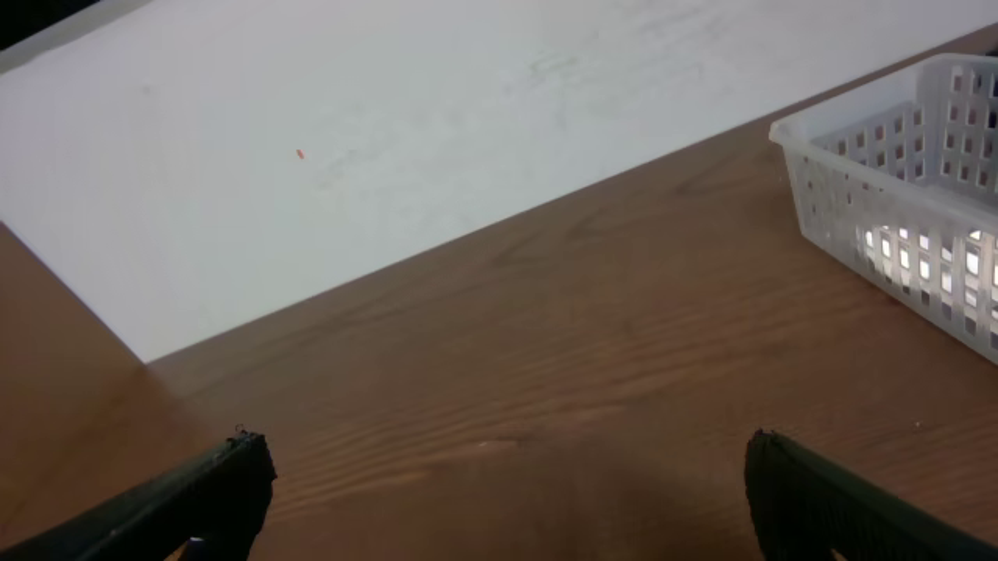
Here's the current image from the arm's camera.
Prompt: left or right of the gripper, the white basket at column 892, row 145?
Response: Right, I think.

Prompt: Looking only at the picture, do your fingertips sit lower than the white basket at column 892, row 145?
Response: Yes.

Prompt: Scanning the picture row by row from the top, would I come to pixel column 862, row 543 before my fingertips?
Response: No.

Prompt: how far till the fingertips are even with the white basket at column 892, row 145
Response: 29.1 centimeters ahead.

